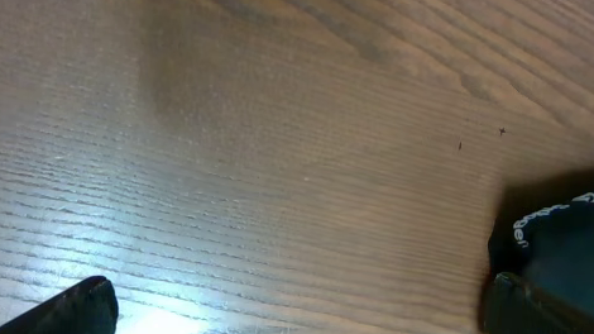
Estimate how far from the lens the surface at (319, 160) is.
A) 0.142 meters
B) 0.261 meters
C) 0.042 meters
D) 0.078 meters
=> B)
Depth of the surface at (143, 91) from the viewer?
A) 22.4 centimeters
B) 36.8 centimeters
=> A)
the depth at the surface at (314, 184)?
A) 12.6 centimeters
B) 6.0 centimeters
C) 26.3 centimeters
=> C)
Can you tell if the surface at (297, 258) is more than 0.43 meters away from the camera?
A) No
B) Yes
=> A)
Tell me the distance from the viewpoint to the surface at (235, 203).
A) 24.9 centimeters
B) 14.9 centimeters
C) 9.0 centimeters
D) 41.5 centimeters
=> A)
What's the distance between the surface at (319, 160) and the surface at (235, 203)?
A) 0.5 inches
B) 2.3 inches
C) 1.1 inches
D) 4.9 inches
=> B)
